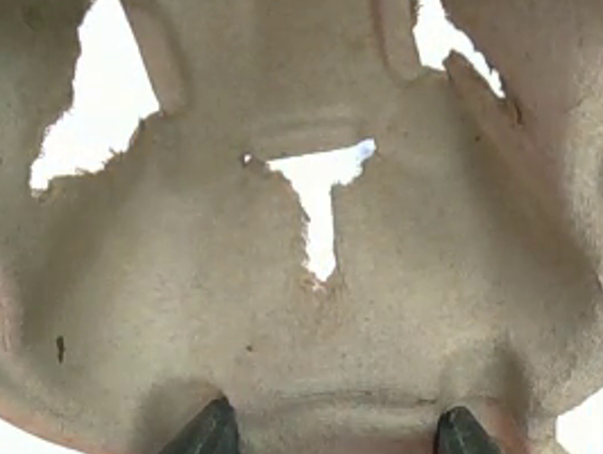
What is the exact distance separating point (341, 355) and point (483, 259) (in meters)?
0.03

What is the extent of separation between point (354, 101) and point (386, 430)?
61mm

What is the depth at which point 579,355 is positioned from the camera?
0.13 m

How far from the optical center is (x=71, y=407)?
0.473ft

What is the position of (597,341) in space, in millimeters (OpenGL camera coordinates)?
(44, -17, -129)

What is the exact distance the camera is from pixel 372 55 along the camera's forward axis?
16.3cm

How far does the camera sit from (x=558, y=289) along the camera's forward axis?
135 mm

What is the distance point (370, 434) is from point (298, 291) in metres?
0.03

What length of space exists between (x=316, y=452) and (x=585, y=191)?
6.2 centimetres

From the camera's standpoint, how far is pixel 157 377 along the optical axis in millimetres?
150

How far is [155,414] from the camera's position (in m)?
0.15

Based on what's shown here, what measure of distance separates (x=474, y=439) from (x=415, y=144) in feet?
0.20

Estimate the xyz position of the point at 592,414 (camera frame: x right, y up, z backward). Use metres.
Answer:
(0.098, -0.063, -0.286)

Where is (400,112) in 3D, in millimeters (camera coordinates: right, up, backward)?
(18, 21, -165)

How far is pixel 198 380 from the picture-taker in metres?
0.15

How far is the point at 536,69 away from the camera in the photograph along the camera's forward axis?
12.6 cm

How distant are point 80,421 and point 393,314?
0.05 m

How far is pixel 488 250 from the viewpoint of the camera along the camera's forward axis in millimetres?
148
